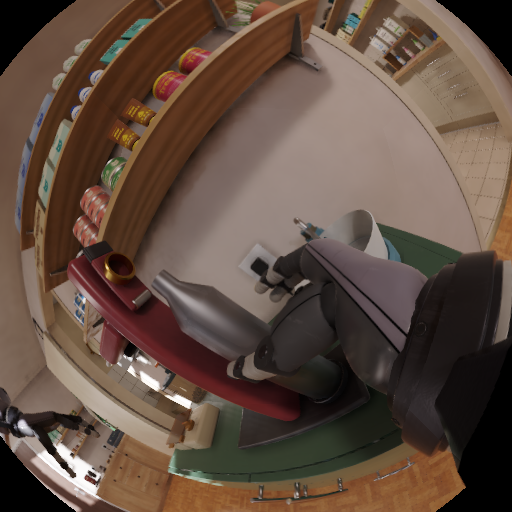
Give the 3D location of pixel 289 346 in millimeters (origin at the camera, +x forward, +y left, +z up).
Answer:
(77, -15, -41)

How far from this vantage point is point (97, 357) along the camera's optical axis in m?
1.33

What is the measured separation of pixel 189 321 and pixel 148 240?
18.25 inches

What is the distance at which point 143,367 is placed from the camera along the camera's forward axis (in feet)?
2.35

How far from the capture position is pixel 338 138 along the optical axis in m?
0.39

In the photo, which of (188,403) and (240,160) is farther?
(188,403)

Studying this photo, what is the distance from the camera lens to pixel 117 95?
0.886 feet

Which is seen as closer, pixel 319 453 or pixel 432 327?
pixel 432 327

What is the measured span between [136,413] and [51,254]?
159.1cm

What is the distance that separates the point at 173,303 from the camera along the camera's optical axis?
15.8cm

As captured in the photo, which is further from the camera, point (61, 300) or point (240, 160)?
point (61, 300)

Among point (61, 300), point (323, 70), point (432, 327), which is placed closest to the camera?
point (432, 327)

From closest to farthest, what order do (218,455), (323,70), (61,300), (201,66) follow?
1. (201,66)
2. (218,455)
3. (323,70)
4. (61,300)

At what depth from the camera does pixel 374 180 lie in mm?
416

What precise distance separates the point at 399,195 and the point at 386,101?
30.3 cm

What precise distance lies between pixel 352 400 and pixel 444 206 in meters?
0.69

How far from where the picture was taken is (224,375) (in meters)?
0.18

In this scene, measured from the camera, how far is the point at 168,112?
0.754ft

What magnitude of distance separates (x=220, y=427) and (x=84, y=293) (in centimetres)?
43.4

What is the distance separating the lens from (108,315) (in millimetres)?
150

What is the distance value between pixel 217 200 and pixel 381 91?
61.5 centimetres

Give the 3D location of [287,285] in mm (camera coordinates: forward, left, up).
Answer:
(189, -32, -30)

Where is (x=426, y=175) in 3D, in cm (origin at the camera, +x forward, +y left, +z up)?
(38.5, -54.4, 25.7)
